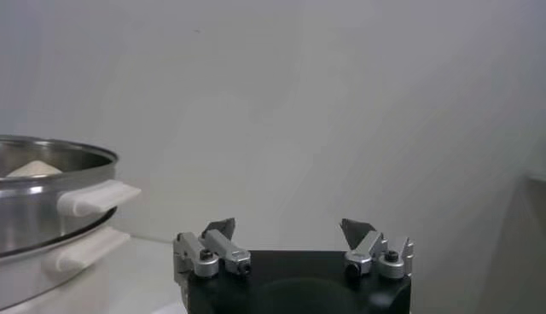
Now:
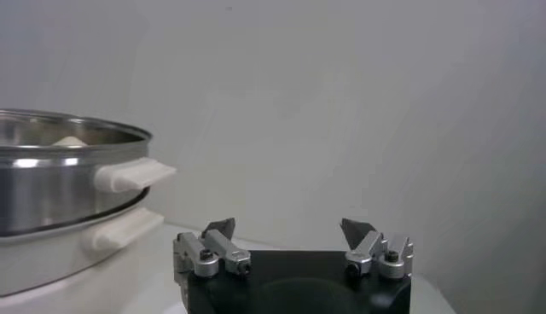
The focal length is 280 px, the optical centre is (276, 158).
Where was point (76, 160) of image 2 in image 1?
[40, 188]
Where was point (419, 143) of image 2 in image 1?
[373, 156]
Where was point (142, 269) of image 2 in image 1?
[111, 285]
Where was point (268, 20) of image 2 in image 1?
[232, 43]
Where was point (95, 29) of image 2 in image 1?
[62, 50]
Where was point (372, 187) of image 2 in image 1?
[333, 197]
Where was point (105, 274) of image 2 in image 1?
[70, 293]
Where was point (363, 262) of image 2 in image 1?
on the gripper
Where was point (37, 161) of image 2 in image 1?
[2, 192]
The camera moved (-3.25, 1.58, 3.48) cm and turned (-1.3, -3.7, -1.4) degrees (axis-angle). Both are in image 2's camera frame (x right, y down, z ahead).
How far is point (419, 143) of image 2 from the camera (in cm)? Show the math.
Same point in image 1: (373, 156)
Lens distortion: small
Corrected for the turn = (373, 156) rotated by (1.3, 3.7, 1.4) degrees = (394, 152)
Disparity in x = 394 − 419 = -25 px
Pixels from centre = 394 − 276 = 118 px
Depth = (focal length × move right − pixels from centre × move ahead) / disparity = (280 × (-3.25) − 118 × 3.48) / (-25) = (-910 − 410.64) / (-25) = -1320.64 / (-25) = 52.8 cm
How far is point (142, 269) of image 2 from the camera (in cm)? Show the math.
Same point in image 1: (111, 285)
Lens distortion: small
Corrected for the turn = (111, 285) rotated by (1.3, 3.7, 1.4) degrees = (133, 270)
Disparity in x = 133 − 142 = -9 px, too small to triangulate
Estimated depth ≈ 44.4 cm
